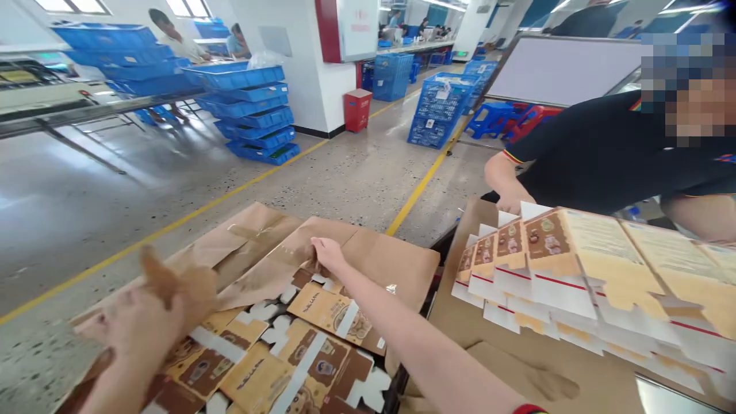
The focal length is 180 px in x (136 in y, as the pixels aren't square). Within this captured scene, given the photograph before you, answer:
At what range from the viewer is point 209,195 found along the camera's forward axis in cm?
158.7

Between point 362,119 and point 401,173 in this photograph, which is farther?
point 362,119

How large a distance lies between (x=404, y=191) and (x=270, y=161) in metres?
1.390

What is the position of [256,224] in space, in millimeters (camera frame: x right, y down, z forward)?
(-406, 81, 675)

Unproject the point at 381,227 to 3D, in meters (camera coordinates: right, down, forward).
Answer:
(0.136, 0.195, 1.387)

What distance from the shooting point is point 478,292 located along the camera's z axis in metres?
0.364

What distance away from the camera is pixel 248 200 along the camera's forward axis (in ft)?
5.183

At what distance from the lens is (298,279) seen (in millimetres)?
397

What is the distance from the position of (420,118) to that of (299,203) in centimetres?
178.4

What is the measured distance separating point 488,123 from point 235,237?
10.485 ft

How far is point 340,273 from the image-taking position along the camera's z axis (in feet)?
1.056

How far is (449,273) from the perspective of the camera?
46.2cm

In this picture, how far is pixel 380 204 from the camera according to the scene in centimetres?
154.0

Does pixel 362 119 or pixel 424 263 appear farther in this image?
pixel 362 119

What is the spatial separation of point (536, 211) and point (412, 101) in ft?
15.412

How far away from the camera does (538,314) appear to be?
0.340m

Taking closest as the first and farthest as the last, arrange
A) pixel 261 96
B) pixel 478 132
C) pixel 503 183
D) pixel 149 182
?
pixel 503 183, pixel 261 96, pixel 149 182, pixel 478 132

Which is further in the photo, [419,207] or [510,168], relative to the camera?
[419,207]

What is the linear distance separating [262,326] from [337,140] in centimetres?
228.8

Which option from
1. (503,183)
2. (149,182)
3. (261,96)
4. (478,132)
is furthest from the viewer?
(478,132)

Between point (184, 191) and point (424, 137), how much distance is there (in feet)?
8.637

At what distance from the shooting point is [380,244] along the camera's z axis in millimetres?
457

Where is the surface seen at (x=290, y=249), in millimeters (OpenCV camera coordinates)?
(-180, 133, 434)
